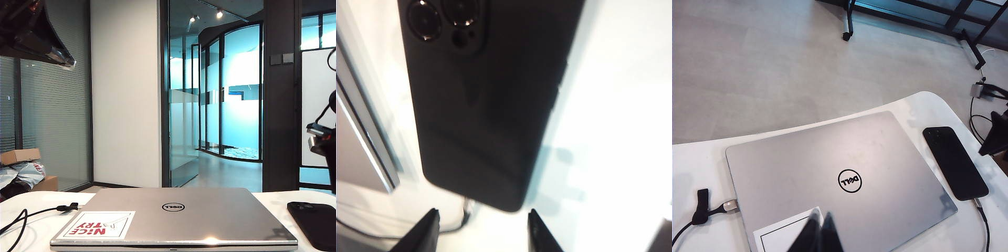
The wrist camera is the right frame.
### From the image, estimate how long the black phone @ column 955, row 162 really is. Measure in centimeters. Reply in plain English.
16.1 cm or so.

